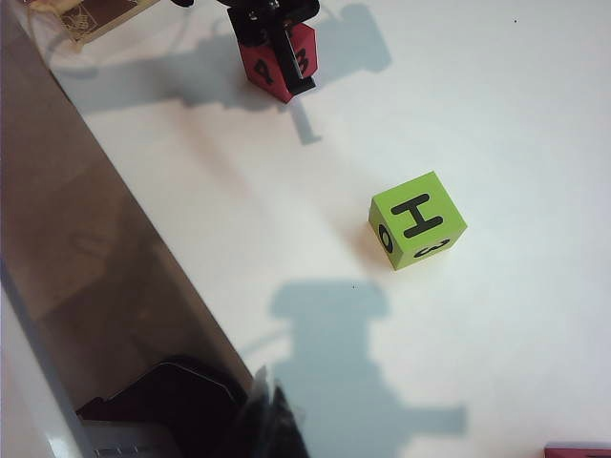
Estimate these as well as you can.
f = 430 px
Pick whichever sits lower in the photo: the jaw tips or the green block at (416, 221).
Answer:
In the photo, the jaw tips appear lower than the green block at (416, 221).
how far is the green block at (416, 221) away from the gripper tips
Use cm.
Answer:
24.0 centimeters.
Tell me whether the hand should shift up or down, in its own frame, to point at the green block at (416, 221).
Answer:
Move down.
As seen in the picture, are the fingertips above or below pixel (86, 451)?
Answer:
The fingertips appear above pixel (86, 451) in the picture.
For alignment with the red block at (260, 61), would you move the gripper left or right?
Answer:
Easy: left.
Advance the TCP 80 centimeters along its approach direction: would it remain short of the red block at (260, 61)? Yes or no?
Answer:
no
